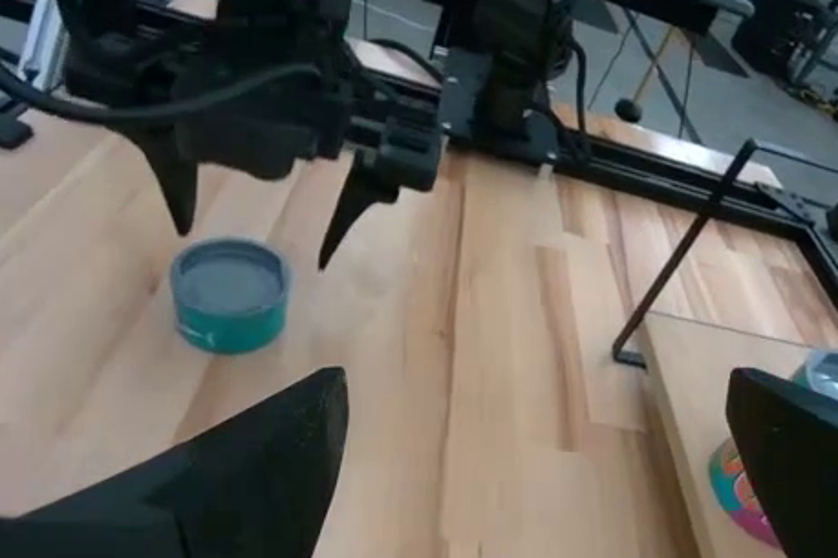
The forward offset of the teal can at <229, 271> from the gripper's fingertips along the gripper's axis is 23.1 cm.
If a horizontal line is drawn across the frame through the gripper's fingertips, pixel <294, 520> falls below it.
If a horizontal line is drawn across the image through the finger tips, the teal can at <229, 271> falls above it.
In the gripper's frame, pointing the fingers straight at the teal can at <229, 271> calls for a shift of 16.5 cm left and 5.8 cm down.
